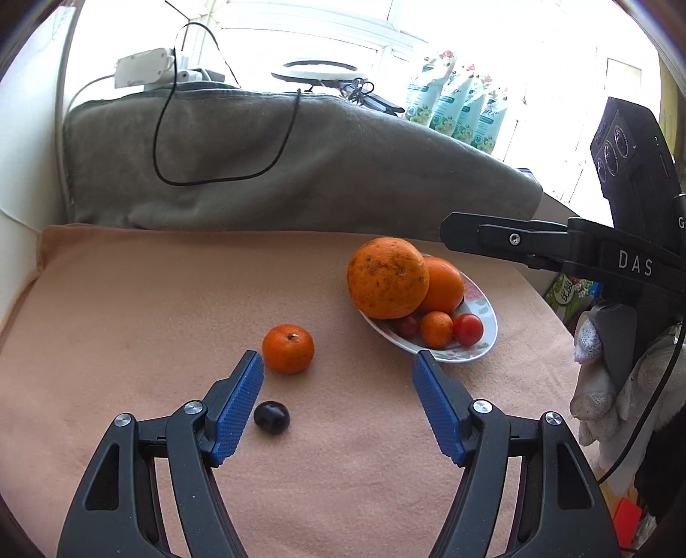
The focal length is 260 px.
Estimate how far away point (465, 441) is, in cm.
6.2
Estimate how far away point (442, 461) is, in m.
0.158
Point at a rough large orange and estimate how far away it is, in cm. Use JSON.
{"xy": [386, 272], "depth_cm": 20.7}
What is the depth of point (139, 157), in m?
0.226
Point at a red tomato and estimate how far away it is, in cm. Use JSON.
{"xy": [467, 328], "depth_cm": 22.8}
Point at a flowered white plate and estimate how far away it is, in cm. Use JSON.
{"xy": [475, 303], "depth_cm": 29.6}
